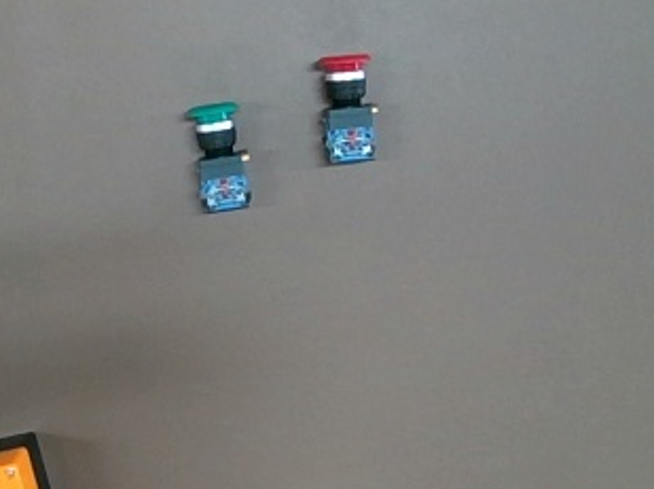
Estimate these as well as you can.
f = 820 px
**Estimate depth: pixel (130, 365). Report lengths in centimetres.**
64

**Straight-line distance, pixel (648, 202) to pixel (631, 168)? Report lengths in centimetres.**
3

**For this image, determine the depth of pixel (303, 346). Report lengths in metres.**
0.66

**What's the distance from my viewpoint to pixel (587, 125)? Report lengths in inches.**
26

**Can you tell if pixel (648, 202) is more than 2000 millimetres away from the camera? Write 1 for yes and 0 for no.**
0

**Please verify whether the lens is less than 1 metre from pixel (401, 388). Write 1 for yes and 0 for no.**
1

